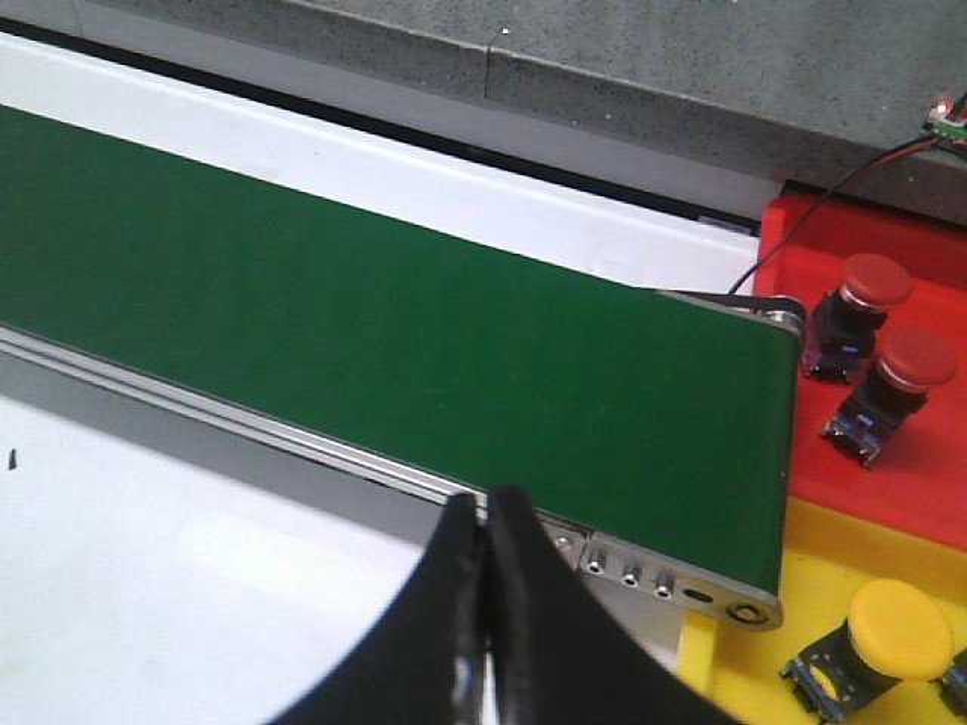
which of the yellow button at (901, 633) and the red plastic tray at (914, 487) does the camera see from farther away
Reply in plain English. It would be the red plastic tray.
How far from the camera would you say the yellow tray at (837, 552) is (inches)? No need to be exact. Reply in plain English. 15 inches or so.
